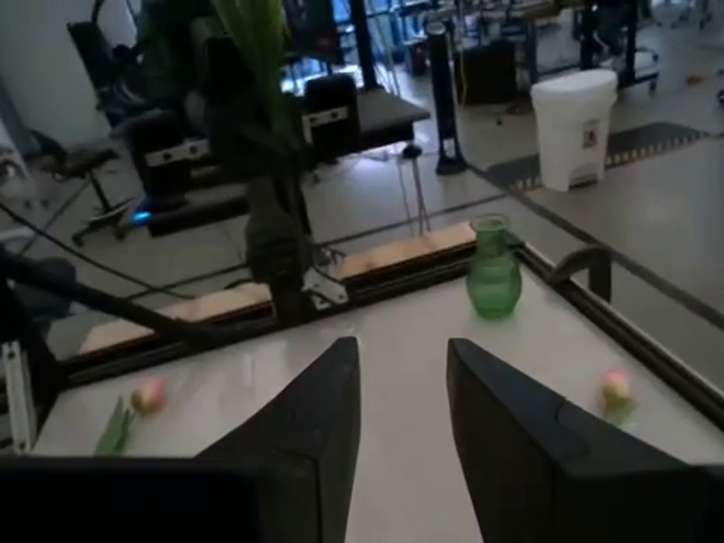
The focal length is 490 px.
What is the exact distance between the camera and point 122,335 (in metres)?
0.789

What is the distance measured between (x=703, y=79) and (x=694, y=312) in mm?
3658

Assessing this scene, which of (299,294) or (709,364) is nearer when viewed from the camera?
(299,294)

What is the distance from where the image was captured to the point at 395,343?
66.4 cm

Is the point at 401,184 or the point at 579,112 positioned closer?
the point at 579,112

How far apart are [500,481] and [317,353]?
0.614 m

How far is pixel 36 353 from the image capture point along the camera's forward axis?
670 millimetres

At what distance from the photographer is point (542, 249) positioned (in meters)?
2.483

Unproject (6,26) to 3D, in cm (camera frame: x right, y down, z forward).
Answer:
(-344.8, -237.8, 472.1)

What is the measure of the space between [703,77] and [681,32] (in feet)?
3.793

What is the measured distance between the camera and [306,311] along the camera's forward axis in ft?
2.437

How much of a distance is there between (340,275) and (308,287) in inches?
3.55

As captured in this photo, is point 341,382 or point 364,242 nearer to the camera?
point 341,382

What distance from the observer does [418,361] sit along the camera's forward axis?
62.4cm

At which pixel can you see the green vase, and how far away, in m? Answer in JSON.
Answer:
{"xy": [492, 272], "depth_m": 0.634}

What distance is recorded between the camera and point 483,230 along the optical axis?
0.622 metres

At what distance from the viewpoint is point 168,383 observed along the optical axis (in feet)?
2.237

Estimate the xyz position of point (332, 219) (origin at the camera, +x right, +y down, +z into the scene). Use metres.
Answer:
(-0.198, -0.350, 3.316)
